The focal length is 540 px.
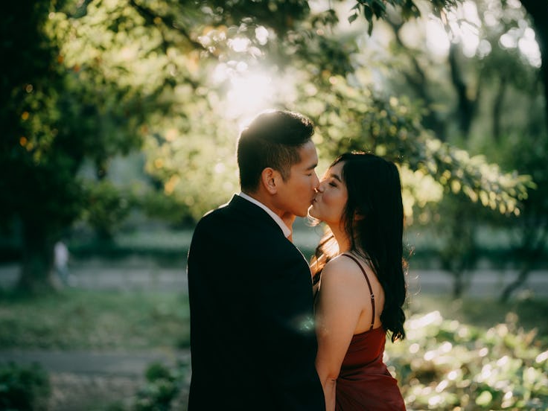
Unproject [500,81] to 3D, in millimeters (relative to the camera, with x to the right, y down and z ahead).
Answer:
(6998, -3826, 16448)

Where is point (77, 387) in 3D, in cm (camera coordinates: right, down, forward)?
(-284, 263, 779)

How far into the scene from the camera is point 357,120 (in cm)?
503

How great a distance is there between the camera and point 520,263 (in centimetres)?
1710

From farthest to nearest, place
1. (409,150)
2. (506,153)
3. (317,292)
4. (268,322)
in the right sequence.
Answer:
(506,153), (409,150), (317,292), (268,322)

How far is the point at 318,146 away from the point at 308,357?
3.26 metres

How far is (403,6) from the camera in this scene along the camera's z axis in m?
3.57

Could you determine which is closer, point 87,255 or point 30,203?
point 30,203

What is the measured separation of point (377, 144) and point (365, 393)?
2.69m

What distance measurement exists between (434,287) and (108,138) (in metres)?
12.6

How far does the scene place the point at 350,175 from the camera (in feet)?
9.18

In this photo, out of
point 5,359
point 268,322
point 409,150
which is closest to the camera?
point 268,322

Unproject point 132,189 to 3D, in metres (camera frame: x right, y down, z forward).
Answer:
(-2.57, -0.29, 9.78)

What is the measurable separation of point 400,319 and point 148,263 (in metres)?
22.5

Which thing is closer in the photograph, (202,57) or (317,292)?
(317,292)

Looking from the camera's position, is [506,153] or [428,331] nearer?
[428,331]

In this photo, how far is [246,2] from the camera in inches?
191

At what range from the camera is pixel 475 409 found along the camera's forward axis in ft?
13.1

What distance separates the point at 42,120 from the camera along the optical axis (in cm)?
546

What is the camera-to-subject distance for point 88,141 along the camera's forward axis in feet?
28.6

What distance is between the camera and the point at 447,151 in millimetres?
4706

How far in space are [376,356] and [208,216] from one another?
1.19 metres

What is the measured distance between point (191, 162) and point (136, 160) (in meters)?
26.9
